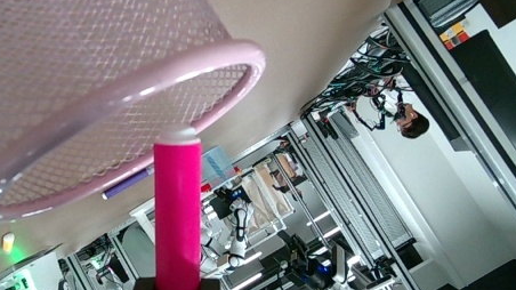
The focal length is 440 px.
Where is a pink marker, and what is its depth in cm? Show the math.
Location: (179, 145)
Edge pixels: (156, 266), (199, 266)
Size in the image = 199 - 156 = 43 px
True size ~ 1.3 cm
Depth = focal length * true size / size in the image = 440 * 1.3 / 43 = 13.3 cm
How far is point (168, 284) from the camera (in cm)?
13.9
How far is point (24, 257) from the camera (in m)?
1.110
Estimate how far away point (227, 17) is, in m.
0.366
